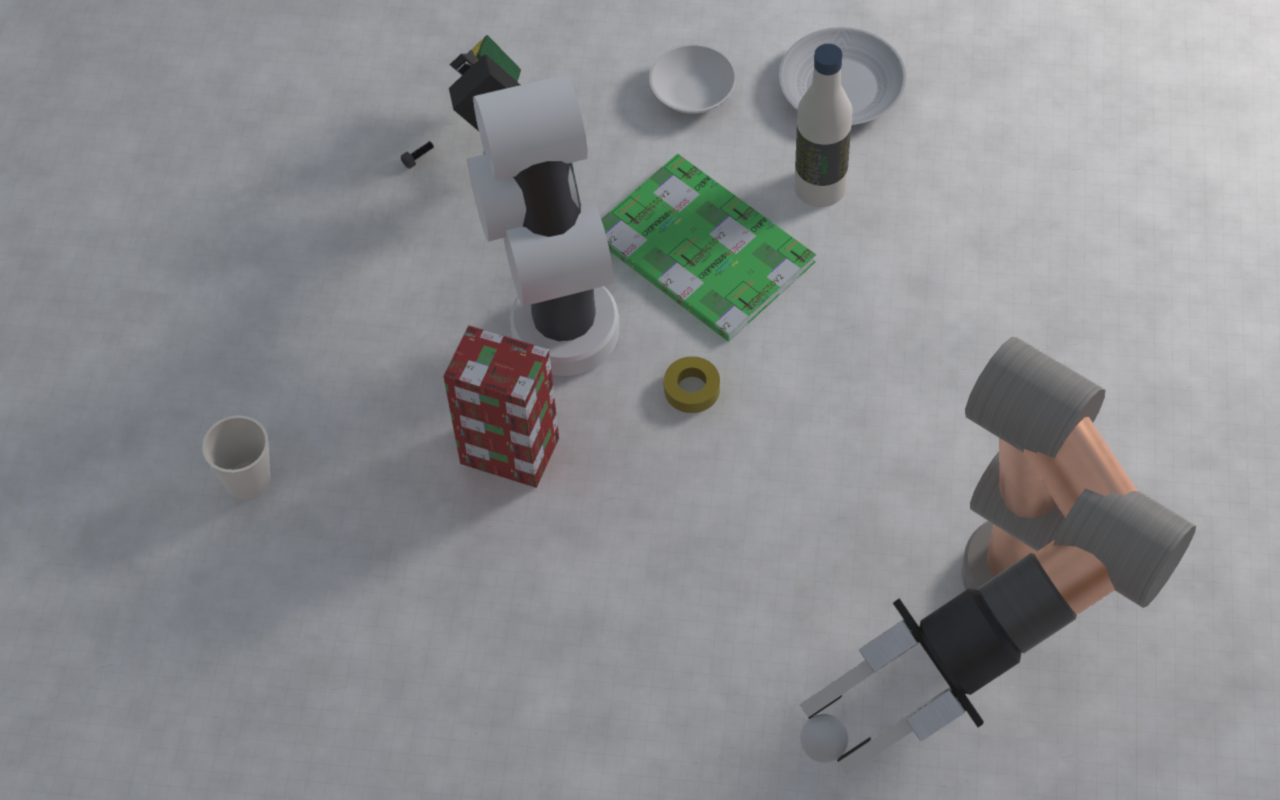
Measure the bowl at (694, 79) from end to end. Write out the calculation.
Real span ≈ 10.2 cm
Endpoints: (649, 79), (736, 79)
Span in pixels = 736 - 649 = 87 px
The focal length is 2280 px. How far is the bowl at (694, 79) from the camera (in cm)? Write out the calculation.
Distance from the camera = focal length · real span / span in pixels = 2280 · 10.2 / 87 = 267.3 cm
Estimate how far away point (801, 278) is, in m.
2.555
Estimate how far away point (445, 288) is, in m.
2.563
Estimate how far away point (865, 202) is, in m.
2.608
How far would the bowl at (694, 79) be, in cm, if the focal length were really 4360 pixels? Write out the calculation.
Distance from the camera = focal length · real span / span in pixels = 4360 · 10.2 / 87 = 511.2 cm
